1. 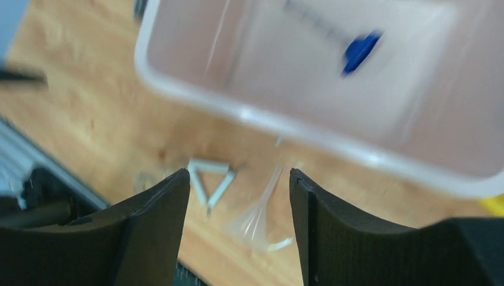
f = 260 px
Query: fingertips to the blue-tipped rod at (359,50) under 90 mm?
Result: No
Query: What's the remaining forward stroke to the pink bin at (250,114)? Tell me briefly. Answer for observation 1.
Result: 60 mm or so.
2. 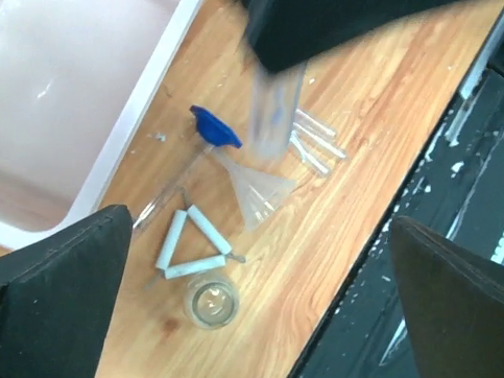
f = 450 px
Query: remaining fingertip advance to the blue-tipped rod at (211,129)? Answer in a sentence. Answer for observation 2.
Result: I'd say 199 mm.
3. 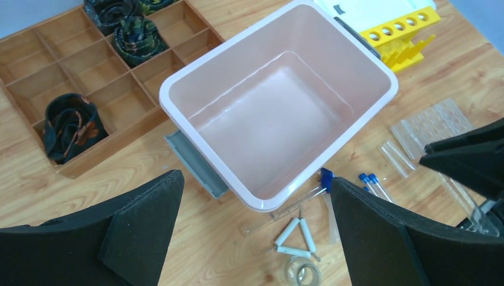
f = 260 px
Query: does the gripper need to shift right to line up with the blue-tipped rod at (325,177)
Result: Yes
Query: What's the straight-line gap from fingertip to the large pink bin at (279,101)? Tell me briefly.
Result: roughly 370 mm
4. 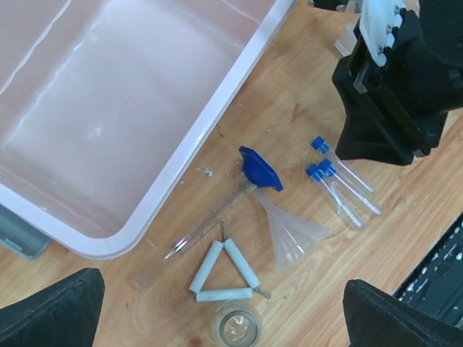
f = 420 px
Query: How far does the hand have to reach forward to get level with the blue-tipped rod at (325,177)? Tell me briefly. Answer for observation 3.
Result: The blue-tipped rod at (325,177): 154 mm.
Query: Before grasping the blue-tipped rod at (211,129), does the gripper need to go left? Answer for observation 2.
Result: Yes
